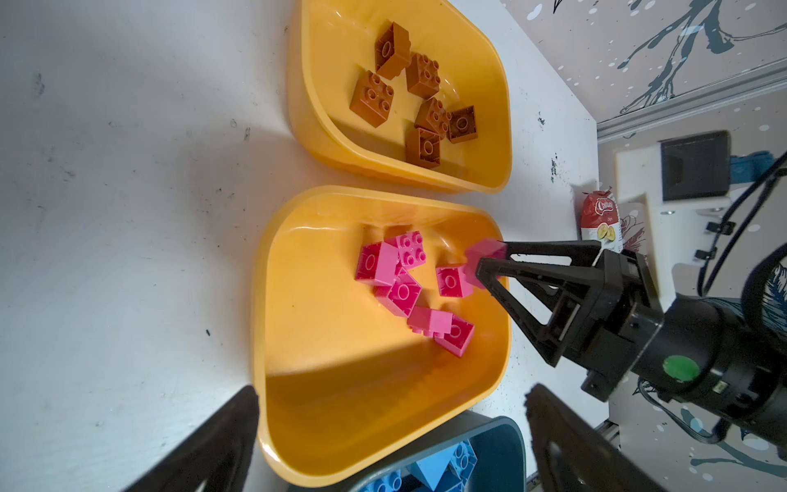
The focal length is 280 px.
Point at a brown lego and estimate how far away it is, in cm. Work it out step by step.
Location: (373, 96)
Opposite edges: (360, 115), (384, 83)
Apparent size = √((384 − 360)² + (115 − 83)²) = 40 px
Physical size ≈ 3.7 cm
Depth = focal length × physical size / apparent size = 280 × 3.7 / 40 = 25.9 cm
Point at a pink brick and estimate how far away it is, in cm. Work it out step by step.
Location: (397, 296)
Opposite edges: (386, 307), (414, 279)
Apparent size = √((414 − 386)² + (307 − 279)²) = 40 px
Physical size ≈ 3.8 cm
Depth = focal length × physical size / apparent size = 280 × 3.8 / 40 = 26.6 cm
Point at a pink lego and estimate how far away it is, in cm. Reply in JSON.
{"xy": [378, 260], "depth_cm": 22.7}
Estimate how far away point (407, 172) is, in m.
0.22
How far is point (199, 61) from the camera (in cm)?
18.8
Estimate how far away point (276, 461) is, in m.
0.14
